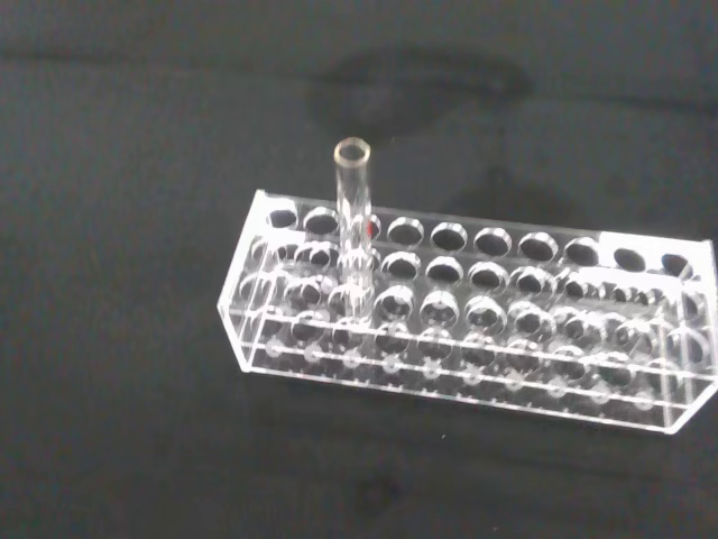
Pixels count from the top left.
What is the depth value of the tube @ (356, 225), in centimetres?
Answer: About 34.1 cm
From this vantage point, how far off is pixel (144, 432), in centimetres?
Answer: About 38.9 cm
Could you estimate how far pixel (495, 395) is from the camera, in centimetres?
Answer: About 39.4 cm
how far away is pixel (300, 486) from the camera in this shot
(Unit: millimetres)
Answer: About 370 mm
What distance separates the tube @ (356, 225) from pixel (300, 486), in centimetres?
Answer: About 14.5 cm
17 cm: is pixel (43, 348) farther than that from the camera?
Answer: Yes
